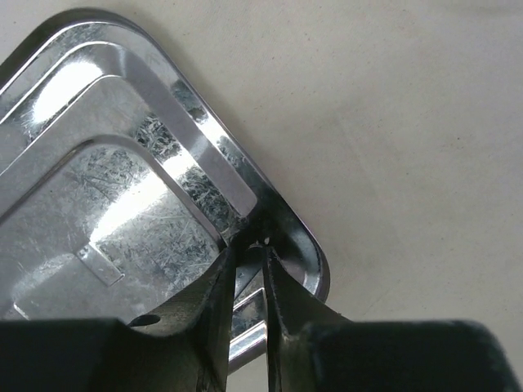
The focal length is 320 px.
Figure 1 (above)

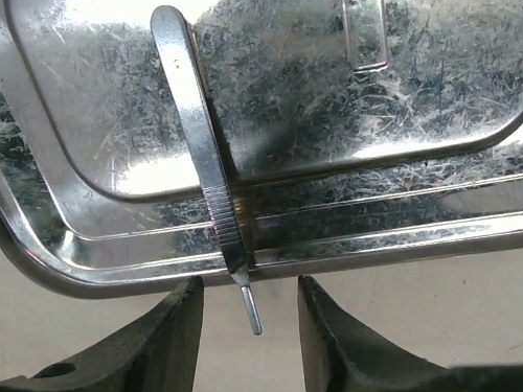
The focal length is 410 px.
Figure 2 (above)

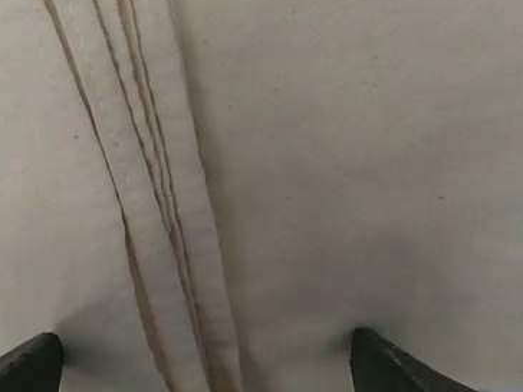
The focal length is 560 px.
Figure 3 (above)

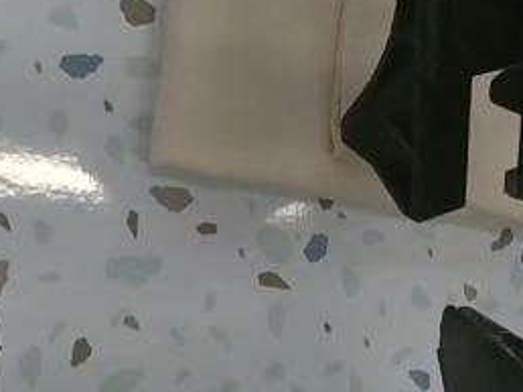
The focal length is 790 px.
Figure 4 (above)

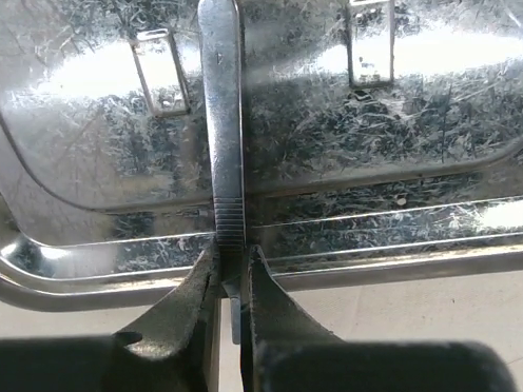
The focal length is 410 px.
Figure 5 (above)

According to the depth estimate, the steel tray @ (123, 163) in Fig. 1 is 4.9 inches from the camera.
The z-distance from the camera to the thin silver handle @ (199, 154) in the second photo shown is 5.8 inches.
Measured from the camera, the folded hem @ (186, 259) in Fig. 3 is 5.8 inches away.
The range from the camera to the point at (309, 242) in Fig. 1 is 5.1 inches.
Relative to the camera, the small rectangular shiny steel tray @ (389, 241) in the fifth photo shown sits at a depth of 5.8 inches.
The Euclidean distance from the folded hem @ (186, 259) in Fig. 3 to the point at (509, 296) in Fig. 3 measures 3.4 inches.
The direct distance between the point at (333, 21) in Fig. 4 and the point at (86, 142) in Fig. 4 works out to 5.1 inches.
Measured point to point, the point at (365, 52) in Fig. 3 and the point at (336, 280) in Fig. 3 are 2.3 inches apart.
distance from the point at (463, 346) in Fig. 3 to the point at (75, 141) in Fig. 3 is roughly 4.6 inches
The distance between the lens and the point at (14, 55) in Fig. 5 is 4.8 inches.
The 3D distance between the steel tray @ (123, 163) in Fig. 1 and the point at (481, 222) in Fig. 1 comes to 5.6 inches.
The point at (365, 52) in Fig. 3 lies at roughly 5.4 inches from the camera.
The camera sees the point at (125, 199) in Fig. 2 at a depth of 6.5 inches.
